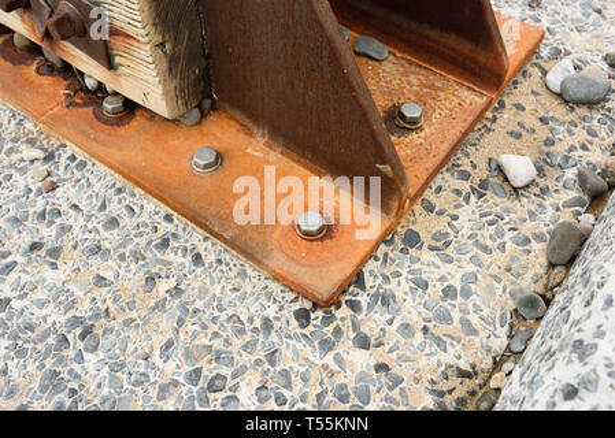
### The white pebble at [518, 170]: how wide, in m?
0.030 m

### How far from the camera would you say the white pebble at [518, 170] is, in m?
0.898 m

